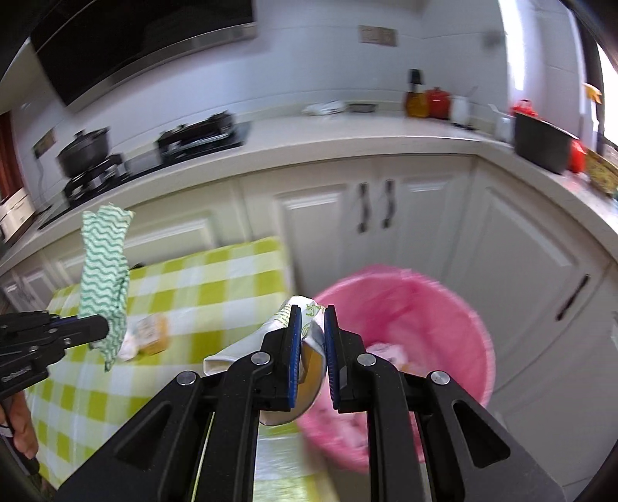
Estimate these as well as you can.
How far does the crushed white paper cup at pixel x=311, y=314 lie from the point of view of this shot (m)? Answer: It's about 0.126 m away.
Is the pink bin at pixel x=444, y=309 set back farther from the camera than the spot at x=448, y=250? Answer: No
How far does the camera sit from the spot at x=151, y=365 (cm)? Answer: It's 28.7 cm away.
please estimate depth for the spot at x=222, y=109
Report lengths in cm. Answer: Its depth is about 77.8 cm.
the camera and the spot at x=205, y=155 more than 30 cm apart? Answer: Yes
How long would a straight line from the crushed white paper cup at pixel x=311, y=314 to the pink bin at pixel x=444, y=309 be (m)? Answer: I'd say 0.228 m.
